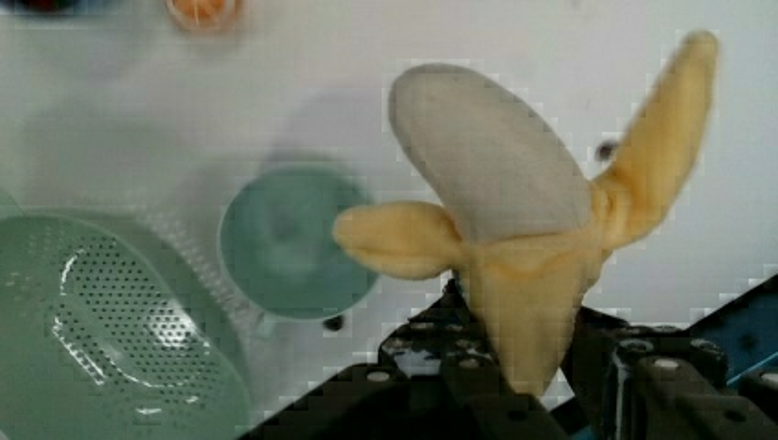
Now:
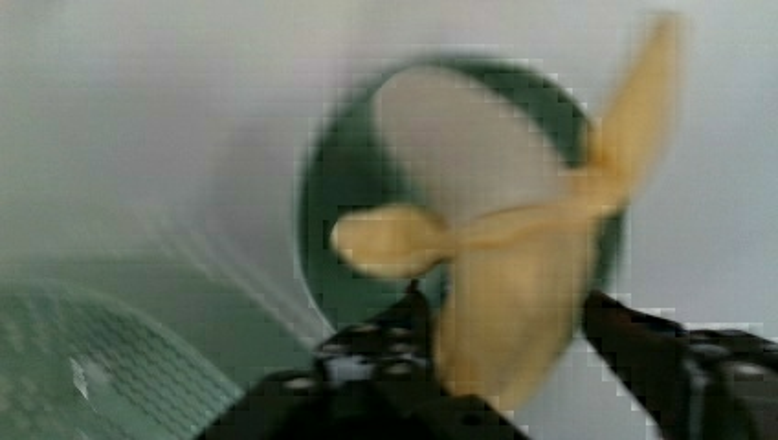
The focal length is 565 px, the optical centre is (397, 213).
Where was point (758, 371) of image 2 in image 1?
on the gripper
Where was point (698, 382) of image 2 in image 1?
on the gripper
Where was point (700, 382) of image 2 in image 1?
on the gripper
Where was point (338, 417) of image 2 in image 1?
on the gripper
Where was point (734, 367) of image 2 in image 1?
on the gripper
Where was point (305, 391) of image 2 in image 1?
on the gripper
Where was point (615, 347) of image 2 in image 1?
on the gripper
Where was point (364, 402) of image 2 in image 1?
on the gripper
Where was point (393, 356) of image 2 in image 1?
on the gripper
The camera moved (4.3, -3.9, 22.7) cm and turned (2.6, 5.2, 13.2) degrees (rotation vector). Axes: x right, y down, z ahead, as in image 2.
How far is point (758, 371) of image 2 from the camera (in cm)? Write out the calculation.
In image 1: it moves with the camera, so can't triangulate
Depth by eye ≈ 11.1 cm
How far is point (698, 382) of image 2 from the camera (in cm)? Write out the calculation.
In image 1: it moves with the camera, so can't triangulate
Depth by eye ≈ 11.7 cm
